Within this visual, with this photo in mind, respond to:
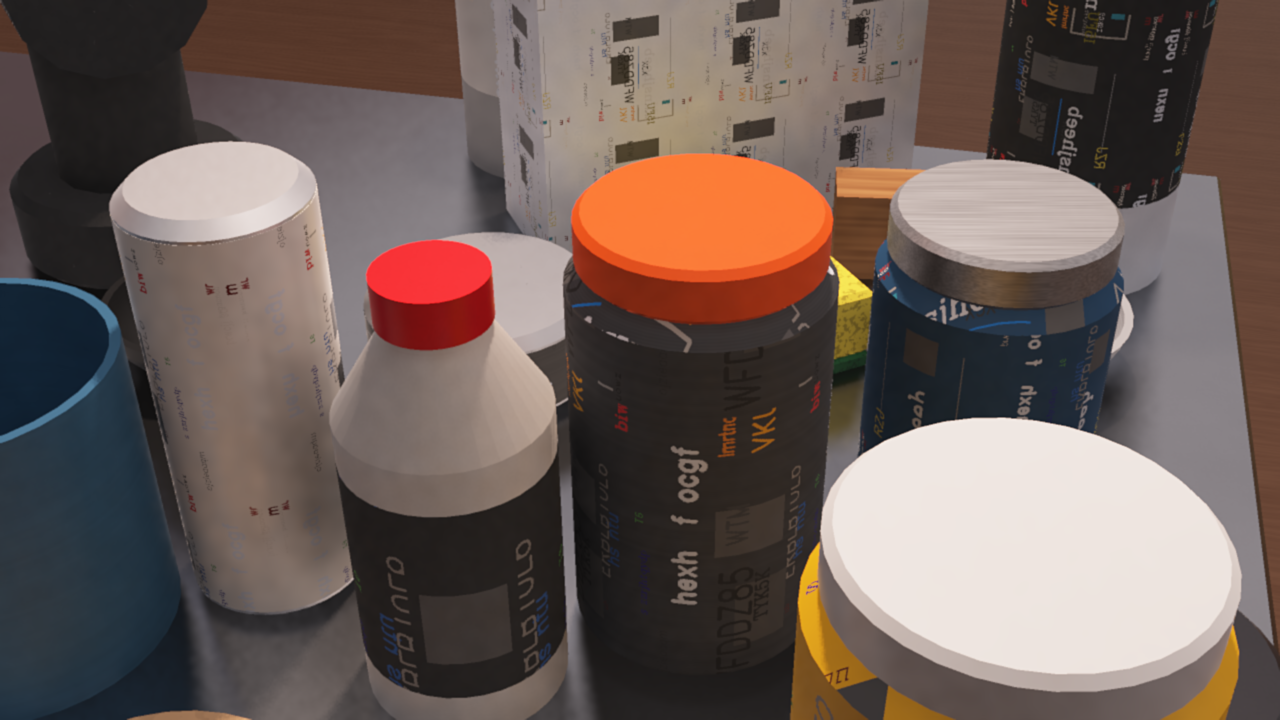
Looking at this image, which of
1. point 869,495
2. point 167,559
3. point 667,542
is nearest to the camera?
point 869,495

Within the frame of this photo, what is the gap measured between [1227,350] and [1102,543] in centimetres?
32.6

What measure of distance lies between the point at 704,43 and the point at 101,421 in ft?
0.94

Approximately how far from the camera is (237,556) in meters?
0.43

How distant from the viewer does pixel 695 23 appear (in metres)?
0.57

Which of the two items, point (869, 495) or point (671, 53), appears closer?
point (869, 495)

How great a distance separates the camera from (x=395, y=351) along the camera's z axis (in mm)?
357

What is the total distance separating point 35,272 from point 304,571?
25.6 centimetres

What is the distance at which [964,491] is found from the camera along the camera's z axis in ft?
0.92

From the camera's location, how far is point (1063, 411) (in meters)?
0.42

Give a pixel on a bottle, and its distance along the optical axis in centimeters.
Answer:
(451, 496), 36.1 centimeters

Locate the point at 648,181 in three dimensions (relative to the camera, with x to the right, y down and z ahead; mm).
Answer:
(2, -46, 388)

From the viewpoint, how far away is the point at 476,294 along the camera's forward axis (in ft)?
1.15

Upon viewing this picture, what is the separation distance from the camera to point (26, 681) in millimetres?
406

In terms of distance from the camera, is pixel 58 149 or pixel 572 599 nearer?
pixel 572 599

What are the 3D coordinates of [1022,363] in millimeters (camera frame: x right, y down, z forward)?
(103, 1, 402)

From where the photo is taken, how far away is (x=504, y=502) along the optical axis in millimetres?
368

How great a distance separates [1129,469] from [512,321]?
0.27 metres
